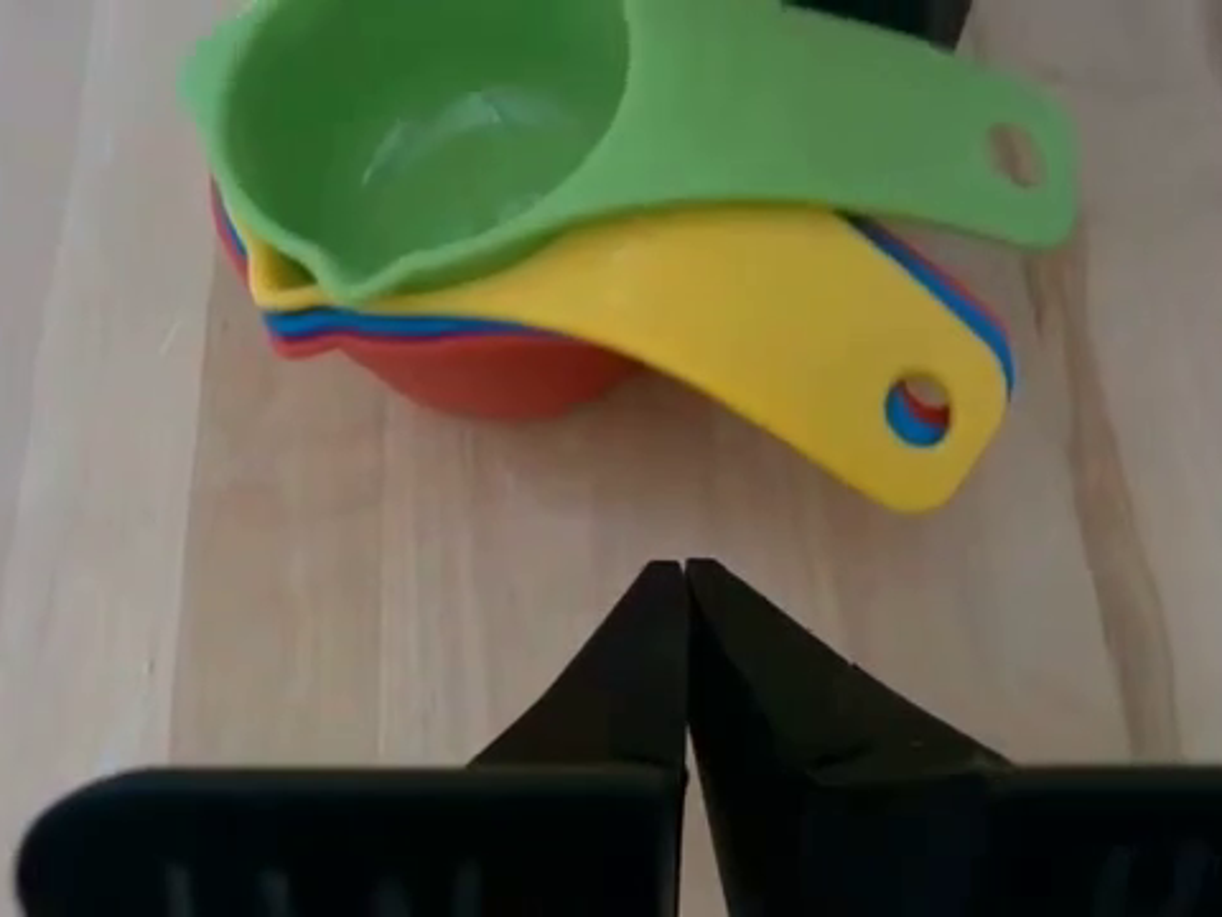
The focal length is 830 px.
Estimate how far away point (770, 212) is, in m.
0.12
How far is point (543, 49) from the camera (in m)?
0.15
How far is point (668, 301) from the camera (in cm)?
11.7
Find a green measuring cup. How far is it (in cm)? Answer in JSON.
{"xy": [431, 128], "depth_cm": 15.4}
